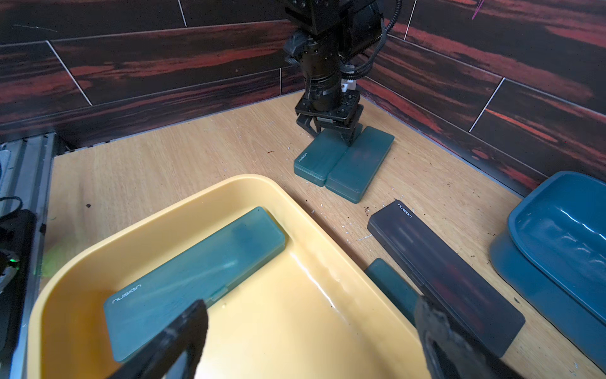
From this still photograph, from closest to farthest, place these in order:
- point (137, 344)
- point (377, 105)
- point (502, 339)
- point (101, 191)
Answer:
point (137, 344) → point (502, 339) → point (101, 191) → point (377, 105)

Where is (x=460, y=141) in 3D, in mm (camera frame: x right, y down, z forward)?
(357, -99, 489)

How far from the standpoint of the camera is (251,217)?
30.6 centimetres

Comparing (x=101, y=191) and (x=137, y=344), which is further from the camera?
(x=101, y=191)

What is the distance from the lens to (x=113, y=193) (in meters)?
0.363

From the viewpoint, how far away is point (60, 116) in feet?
1.469

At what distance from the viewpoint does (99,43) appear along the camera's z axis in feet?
1.361

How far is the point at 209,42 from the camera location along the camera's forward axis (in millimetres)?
507

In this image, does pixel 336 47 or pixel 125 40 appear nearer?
pixel 336 47

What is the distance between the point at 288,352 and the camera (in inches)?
9.09

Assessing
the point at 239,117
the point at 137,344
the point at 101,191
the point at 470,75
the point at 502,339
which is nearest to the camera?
the point at 137,344

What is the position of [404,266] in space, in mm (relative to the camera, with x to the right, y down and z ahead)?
(137, 102, 295)

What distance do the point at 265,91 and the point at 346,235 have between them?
51.5cm

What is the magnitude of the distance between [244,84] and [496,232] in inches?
25.88

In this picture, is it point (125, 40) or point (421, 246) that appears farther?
point (125, 40)

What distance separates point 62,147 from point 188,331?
63.0cm

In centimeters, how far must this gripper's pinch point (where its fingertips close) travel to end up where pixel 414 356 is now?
16.9

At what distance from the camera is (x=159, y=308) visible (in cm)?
23.4

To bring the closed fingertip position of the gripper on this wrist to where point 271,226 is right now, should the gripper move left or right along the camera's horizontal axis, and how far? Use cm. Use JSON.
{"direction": "left", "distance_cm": 5.3}

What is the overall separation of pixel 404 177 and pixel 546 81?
256 millimetres

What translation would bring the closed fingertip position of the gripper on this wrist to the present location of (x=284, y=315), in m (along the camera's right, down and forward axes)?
(-0.031, 0.092, 0.160)

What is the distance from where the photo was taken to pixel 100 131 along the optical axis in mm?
500

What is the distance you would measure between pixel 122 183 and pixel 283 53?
19.84 inches

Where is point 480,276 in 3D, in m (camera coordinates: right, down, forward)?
(0.228, 0.107, 0.276)

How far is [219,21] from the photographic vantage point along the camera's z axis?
492 millimetres

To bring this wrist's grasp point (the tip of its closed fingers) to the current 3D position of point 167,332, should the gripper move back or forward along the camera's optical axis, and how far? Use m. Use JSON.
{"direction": "back", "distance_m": 0.020}

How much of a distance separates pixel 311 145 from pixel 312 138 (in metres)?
0.069
